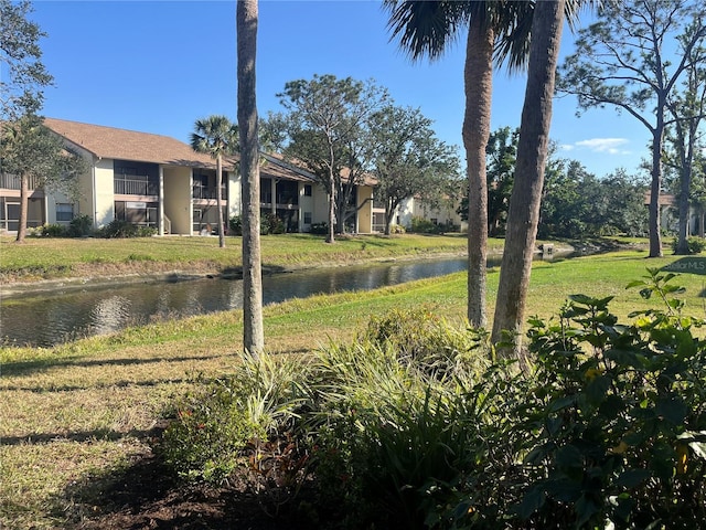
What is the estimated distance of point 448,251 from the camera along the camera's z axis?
45.7 m

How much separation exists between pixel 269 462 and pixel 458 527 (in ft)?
5.43

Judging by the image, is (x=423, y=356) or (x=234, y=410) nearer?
(x=234, y=410)

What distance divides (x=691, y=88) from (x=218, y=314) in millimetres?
31072

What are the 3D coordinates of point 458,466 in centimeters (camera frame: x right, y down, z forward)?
(61, 117, 294)

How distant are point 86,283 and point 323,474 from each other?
23472 millimetres

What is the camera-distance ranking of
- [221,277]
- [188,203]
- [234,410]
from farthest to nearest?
[188,203] → [221,277] → [234,410]

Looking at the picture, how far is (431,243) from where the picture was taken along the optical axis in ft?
157

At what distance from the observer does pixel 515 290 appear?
5008mm

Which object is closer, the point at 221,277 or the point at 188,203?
the point at 221,277

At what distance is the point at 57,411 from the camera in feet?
17.0

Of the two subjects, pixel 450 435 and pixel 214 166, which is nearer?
pixel 450 435

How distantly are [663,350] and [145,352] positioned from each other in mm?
8490

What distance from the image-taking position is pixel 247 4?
6223 millimetres

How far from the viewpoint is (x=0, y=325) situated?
48.8 ft

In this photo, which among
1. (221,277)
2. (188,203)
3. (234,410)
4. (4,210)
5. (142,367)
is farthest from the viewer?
(188,203)

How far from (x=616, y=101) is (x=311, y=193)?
32.1m

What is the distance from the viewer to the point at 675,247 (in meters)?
31.4

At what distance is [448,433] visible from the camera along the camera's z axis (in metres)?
3.05

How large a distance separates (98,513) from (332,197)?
134 feet

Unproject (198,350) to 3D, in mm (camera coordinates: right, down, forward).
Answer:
(-2681, 1479, 8742)

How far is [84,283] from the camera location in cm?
2319

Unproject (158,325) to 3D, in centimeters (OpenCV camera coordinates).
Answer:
(-507, 157, 1317)
